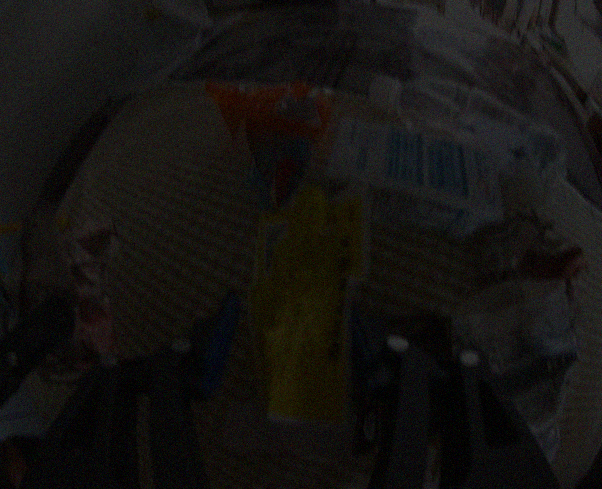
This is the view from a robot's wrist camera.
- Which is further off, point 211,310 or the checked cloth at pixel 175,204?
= checked cloth at pixel 175,204
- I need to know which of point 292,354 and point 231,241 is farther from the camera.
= point 231,241
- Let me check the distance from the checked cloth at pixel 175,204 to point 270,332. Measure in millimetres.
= 141
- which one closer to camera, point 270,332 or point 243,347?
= point 270,332
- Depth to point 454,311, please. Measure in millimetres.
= 128
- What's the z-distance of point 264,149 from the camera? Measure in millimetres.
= 149
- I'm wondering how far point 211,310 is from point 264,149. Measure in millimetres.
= 107
